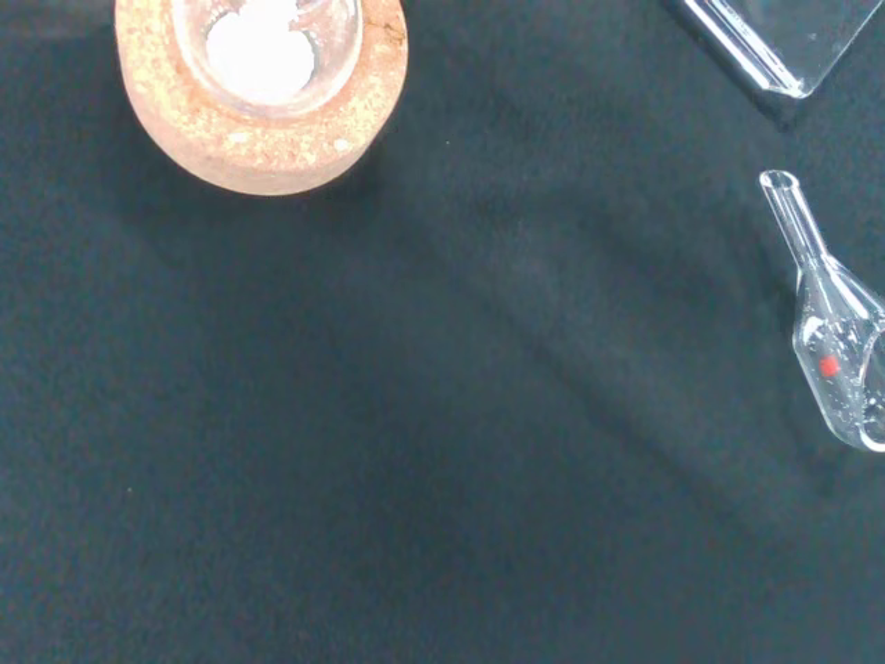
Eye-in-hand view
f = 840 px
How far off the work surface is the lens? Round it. Around 26 cm.
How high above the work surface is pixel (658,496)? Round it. Around 0 cm.
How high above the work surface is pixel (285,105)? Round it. Around 3 cm.
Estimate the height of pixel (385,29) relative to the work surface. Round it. Around 3 cm.
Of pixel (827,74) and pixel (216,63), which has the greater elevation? Pixel (216,63).
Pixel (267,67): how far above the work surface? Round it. Around 3 cm.
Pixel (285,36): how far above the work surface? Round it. Around 3 cm.
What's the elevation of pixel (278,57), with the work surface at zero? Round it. Around 3 cm.
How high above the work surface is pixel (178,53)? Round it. Around 3 cm.
